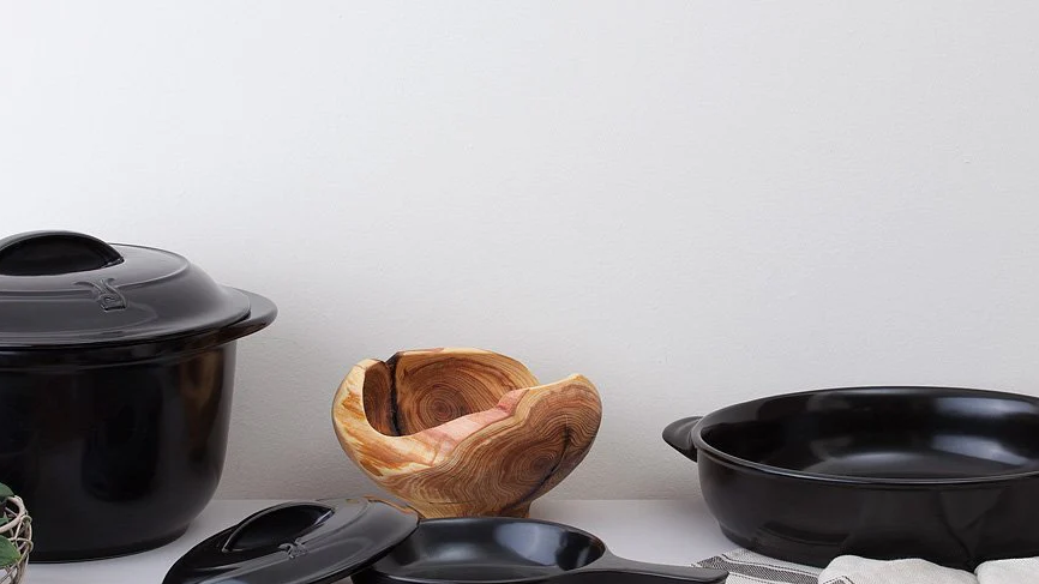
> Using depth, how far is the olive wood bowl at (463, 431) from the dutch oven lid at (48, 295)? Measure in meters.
That's roughly 0.31m.
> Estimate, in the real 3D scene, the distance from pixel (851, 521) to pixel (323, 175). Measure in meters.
The distance is about 0.54m.
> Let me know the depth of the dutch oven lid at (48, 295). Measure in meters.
Maybe 1.40m.
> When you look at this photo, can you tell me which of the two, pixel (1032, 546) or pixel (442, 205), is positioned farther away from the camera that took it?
Probably pixel (442, 205).
